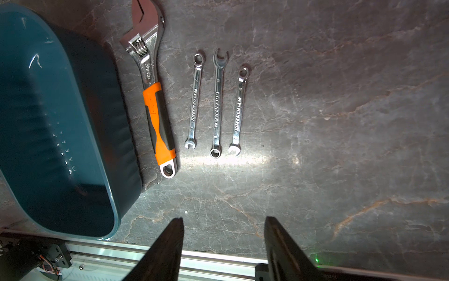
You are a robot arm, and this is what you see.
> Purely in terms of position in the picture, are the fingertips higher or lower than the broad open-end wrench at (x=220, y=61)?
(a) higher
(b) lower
b
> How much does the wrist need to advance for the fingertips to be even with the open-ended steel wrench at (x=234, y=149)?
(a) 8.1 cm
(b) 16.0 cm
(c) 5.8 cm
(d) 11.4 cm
d
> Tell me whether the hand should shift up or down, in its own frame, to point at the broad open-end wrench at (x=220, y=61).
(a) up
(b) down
a
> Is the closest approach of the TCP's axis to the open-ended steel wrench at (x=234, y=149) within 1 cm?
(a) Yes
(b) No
b
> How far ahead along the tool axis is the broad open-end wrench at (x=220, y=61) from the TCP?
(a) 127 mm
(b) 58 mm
a
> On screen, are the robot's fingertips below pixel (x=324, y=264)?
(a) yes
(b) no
b
